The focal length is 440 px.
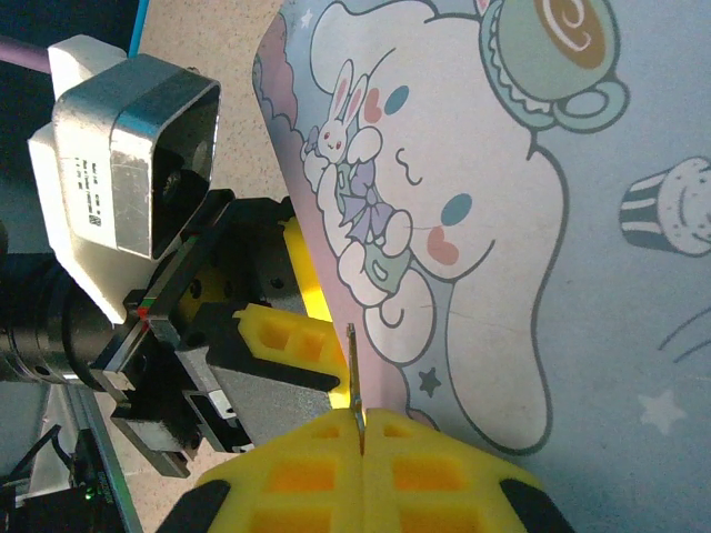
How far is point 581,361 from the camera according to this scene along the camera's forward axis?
0.071 metres

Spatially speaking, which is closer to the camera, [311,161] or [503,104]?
[503,104]

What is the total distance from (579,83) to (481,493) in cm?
6.6

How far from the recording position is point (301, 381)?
4.61 inches

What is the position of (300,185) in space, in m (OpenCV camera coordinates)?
(-0.017, -0.026, 0.132)

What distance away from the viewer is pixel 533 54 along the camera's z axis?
7.7 centimetres

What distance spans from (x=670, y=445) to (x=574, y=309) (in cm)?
2.3

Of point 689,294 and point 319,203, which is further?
point 319,203

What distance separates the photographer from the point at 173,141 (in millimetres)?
106

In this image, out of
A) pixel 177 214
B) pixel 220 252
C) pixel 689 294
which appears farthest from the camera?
pixel 220 252

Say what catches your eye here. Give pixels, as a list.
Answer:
- key (353, 372)

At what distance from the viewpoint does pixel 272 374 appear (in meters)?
0.117

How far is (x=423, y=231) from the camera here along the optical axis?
9.7cm

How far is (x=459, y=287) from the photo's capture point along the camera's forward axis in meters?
0.089

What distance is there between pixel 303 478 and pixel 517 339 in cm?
4.5

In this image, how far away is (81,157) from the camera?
0.326 feet

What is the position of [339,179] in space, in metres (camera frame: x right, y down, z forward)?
(-0.005, -0.025, 0.119)

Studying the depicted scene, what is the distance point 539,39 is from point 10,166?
2.173 feet
